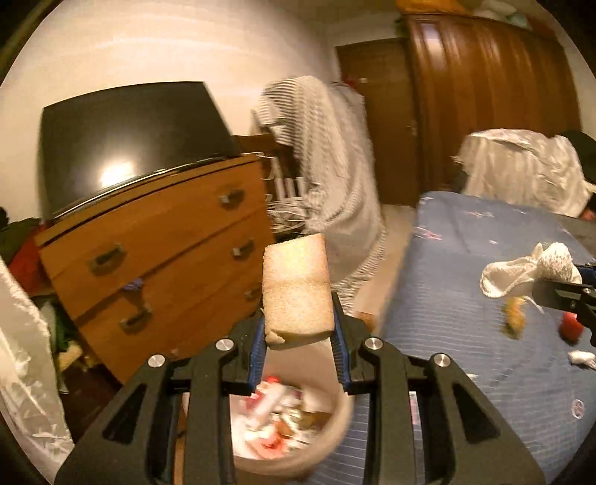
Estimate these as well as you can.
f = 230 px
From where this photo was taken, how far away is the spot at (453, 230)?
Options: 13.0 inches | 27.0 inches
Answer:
27.0 inches
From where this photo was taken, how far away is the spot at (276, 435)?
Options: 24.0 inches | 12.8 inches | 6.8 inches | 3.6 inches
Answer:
12.8 inches
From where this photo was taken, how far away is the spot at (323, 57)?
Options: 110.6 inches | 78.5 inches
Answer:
78.5 inches
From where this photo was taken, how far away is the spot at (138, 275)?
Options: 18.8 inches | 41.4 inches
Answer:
18.8 inches
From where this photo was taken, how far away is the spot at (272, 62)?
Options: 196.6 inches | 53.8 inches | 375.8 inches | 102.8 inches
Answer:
53.8 inches
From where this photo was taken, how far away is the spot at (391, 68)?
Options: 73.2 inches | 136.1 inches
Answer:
73.2 inches
